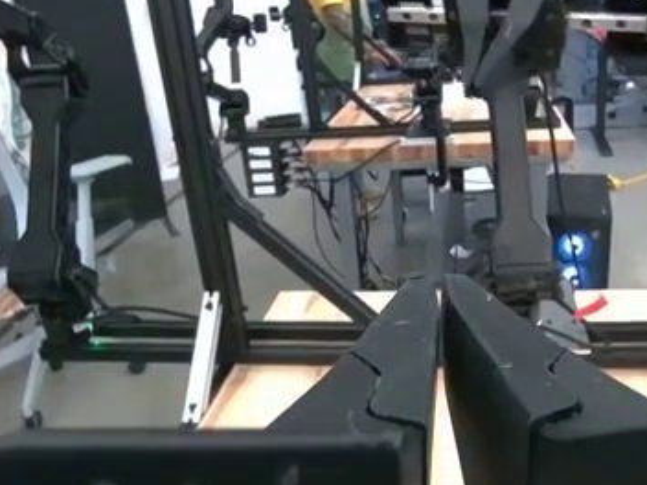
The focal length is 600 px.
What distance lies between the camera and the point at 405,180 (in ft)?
10.085

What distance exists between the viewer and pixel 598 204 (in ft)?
6.413

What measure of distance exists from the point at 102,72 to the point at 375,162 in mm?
2043

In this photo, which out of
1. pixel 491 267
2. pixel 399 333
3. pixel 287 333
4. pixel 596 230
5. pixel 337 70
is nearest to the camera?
pixel 399 333

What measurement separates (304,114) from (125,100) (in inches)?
61.66

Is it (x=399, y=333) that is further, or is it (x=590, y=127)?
(x=590, y=127)

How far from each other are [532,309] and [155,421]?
5.402 ft

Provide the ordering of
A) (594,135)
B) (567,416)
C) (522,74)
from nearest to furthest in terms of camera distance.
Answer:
(567,416)
(522,74)
(594,135)

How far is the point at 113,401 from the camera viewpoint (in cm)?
218.2

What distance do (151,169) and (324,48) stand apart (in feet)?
4.412

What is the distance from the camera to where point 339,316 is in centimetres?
84.0

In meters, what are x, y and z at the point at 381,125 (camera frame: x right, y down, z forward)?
(0.180, -0.358, 1.811)

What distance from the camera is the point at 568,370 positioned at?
68mm

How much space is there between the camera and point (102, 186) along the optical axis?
91.05 inches

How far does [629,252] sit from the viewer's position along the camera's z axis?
2.617m

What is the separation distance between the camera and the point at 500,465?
71 mm

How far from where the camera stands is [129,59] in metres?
3.183

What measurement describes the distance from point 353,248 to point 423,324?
5.919 ft

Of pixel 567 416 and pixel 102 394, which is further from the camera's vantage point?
pixel 102 394

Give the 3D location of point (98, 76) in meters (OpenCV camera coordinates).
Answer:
(-1.141, -0.855, 3.155)

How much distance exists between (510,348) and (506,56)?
29.4 centimetres

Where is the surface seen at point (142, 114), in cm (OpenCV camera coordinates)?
(-95.9, -68.9, 329.9)

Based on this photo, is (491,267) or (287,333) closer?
(491,267)
